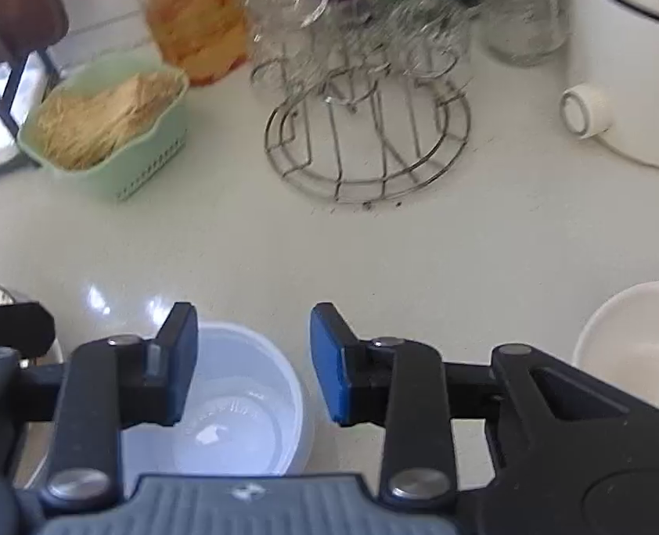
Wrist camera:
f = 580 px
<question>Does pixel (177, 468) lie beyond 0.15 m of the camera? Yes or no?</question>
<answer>Yes.</answer>
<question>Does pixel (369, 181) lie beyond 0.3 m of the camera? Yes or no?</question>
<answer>Yes.</answer>
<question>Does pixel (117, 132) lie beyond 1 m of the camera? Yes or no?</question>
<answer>No.</answer>
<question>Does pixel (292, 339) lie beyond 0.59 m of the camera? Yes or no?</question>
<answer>No.</answer>
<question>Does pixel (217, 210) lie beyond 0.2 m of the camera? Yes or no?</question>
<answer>Yes.</answer>
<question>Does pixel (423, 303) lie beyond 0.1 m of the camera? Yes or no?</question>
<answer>Yes.</answer>
